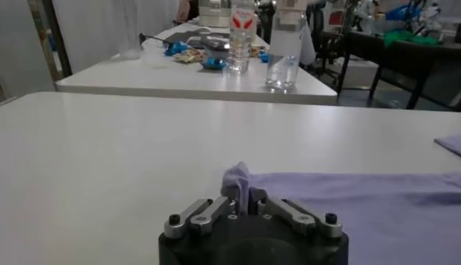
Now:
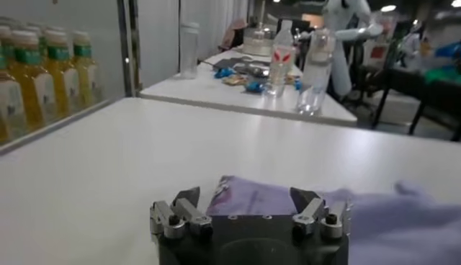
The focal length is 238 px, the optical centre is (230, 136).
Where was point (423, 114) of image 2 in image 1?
[381, 77]
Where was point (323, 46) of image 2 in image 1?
[293, 4]
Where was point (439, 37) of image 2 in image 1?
[386, 1]
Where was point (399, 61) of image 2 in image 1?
[355, 26]
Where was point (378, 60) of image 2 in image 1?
[336, 25]
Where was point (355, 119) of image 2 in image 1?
[335, 93]
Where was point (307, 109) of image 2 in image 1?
[278, 86]
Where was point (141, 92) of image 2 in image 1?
[61, 83]
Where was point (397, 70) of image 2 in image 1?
[357, 35]
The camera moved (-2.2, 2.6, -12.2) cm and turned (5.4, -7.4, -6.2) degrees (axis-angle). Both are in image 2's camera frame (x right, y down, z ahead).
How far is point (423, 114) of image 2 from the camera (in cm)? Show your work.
Same point in image 1: (381, 77)
Lens distortion: small
Without the rotation = (381, 77) rotated by (-5.4, 7.4, 6.2) degrees = (430, 115)
Disparity in x = 430 - 423 = 7 px, too small to triangulate
Depth: about 274.0 cm
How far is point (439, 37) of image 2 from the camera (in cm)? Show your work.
Same point in image 1: (386, 1)
Lens distortion: small
Without the rotation = (386, 1) rotated by (-5.4, 7.4, 6.2) degrees = (439, 37)
Disparity in x = 439 - 439 = 0 px, too small to triangulate
Depth: about 588.3 cm
